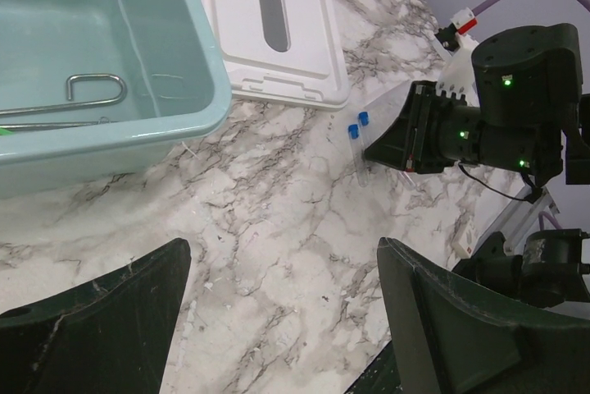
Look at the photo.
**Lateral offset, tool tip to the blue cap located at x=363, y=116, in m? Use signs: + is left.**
-0.09

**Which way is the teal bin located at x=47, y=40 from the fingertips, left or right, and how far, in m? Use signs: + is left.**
+0.22

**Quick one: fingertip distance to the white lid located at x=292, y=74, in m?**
0.34

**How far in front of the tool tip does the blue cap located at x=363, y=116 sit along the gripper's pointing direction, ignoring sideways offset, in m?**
0.32

